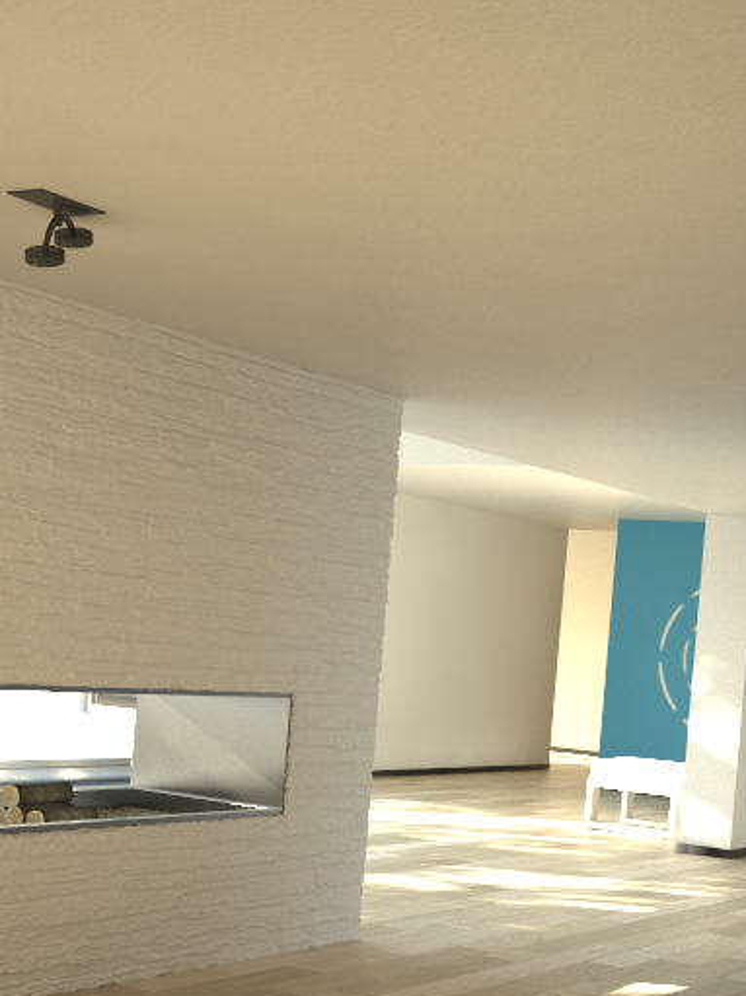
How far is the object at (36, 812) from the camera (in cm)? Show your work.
Opposite edges: (0, 817), (74, 807)
True span: about 23.5 cm
Span in pixels = sqrt((74 - 0)^2 + (817 - 807)^2) = 75 px
Focal length: about 1730 px
Distance = focal length * true span / span in pixels = 1730 * 23.5 / 75 = 542.1 cm
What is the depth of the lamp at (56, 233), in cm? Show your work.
Opposite edges: (8, 191), (104, 215)
True span: about 21.0 cm
Span in pixels = sqrt((104 - 8)^2 + (215 - 191)^2) = 99 px
Distance = focal length * true span / span in pixels = 1730 * 21.0 / 99 = 367.0 cm
